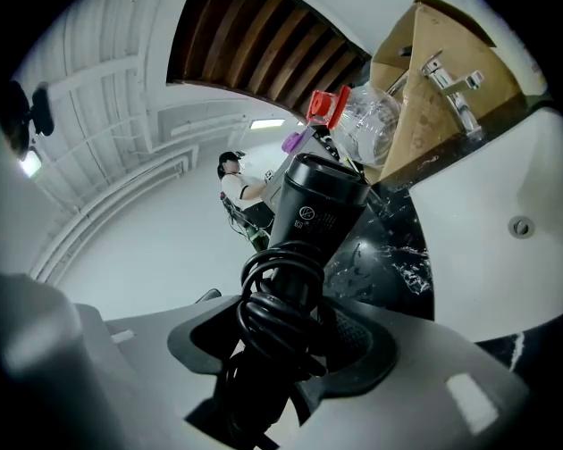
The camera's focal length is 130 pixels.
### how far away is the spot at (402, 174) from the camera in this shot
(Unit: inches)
10.6 in

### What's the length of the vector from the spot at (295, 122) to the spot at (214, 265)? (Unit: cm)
439.9 cm

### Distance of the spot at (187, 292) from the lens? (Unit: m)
1.344 m

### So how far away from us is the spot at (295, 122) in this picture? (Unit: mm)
3620 mm

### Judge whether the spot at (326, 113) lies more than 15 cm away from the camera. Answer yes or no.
yes

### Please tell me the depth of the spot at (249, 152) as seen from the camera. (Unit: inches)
102.1 in

